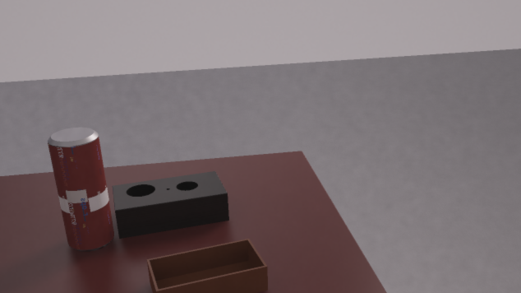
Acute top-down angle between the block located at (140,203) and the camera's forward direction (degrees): 74
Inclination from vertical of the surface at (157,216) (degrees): 0
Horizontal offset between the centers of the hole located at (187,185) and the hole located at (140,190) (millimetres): 57
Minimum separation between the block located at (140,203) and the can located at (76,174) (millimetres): 5
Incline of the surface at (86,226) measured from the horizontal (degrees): 90
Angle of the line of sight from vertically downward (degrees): 69
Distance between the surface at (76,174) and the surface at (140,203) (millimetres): 92
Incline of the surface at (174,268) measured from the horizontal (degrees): 90
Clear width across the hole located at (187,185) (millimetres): 28
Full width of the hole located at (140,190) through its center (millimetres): 36
